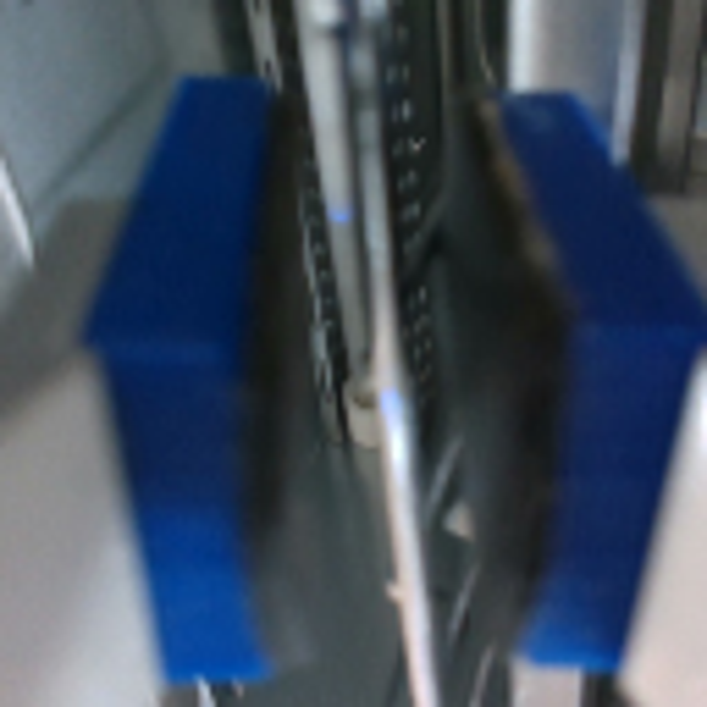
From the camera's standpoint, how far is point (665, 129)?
24.7cm

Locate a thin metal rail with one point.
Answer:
[400, 472]
